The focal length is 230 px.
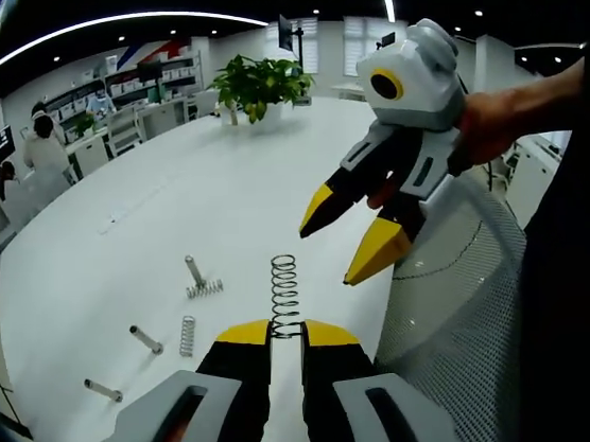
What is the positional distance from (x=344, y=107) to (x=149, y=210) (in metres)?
1.359

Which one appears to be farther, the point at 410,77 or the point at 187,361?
the point at 187,361

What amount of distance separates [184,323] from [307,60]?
6.221 m

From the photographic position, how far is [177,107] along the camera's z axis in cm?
267.8

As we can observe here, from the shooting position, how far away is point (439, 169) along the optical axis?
124 mm

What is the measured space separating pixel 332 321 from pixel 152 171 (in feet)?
2.310

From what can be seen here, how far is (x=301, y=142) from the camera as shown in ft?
2.445

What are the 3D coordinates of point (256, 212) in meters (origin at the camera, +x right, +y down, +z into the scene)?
(-0.074, -0.016, 0.426)

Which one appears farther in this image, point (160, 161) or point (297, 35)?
point (297, 35)

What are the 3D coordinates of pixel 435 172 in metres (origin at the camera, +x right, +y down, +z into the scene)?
(0.093, -0.032, 0.125)

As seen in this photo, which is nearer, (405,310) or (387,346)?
(387,346)

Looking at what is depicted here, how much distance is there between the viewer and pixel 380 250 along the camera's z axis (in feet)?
0.414

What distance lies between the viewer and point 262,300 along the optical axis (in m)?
0.277

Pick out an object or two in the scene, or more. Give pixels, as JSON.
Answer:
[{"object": "spring", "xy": [287, 288]}]

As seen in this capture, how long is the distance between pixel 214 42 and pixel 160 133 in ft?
17.070

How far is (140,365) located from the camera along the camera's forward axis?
0.185 metres

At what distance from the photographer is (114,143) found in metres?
2.028

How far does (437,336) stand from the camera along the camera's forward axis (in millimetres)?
194
